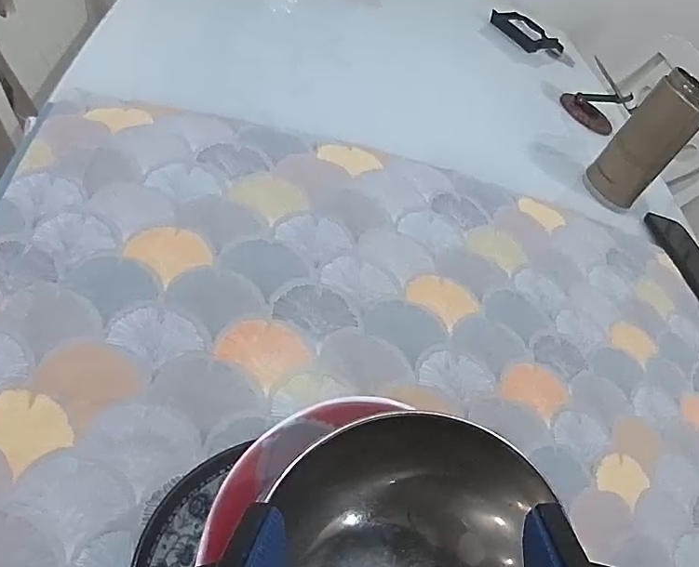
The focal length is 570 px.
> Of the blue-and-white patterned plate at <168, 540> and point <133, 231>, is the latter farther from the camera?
Yes
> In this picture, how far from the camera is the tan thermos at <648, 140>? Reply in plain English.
55.2 centimetres, roughly.
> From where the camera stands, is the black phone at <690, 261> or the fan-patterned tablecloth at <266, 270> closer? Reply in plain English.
The closer one is the fan-patterned tablecloth.
